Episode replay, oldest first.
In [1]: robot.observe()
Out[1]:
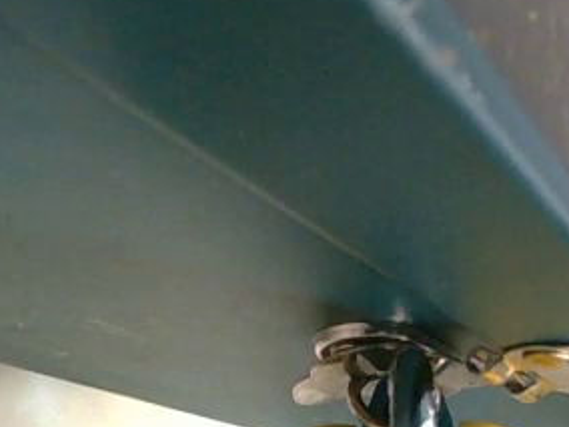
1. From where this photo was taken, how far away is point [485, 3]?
4.8 centimetres
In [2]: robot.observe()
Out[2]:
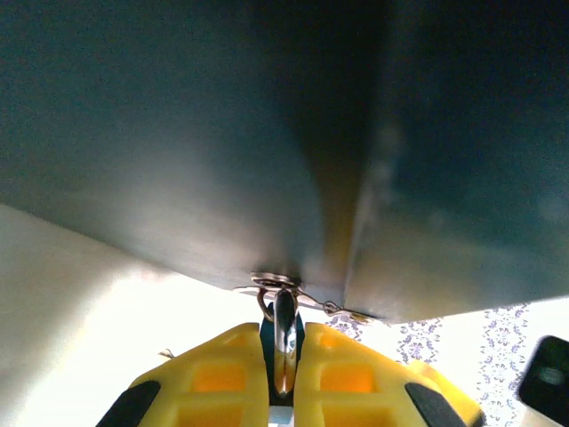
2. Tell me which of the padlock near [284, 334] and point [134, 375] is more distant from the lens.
Point [134, 375]
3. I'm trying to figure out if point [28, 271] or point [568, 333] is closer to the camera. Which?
Point [28, 271]
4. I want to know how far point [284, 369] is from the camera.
7.3 centimetres
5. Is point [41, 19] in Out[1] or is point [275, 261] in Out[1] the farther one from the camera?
Point [275, 261] in Out[1]
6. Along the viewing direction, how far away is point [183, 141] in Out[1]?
5.2 centimetres
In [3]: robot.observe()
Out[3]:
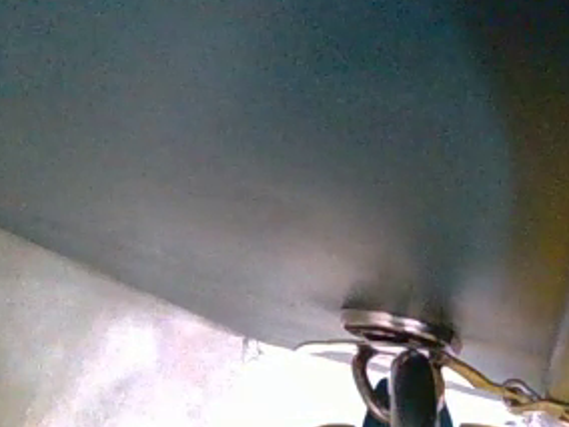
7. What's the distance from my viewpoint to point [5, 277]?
9.5 centimetres
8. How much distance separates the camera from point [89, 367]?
11.6 centimetres
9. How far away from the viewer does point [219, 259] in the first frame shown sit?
7.2 centimetres
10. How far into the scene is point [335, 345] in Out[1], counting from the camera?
8.4 centimetres
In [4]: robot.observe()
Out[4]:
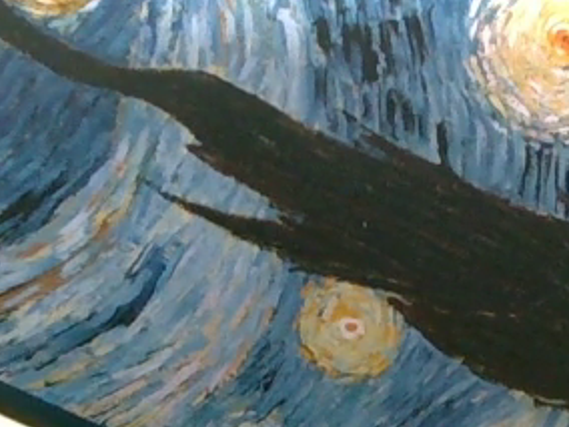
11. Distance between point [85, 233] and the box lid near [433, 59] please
4.0 centimetres
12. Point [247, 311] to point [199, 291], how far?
0.5 centimetres
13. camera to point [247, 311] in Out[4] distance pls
8.1 centimetres
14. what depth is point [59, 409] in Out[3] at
11.2 centimetres
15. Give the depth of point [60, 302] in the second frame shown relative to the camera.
8.1 centimetres
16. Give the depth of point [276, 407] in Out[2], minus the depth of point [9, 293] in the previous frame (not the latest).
-2.2 centimetres
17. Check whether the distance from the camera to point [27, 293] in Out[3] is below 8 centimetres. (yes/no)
No
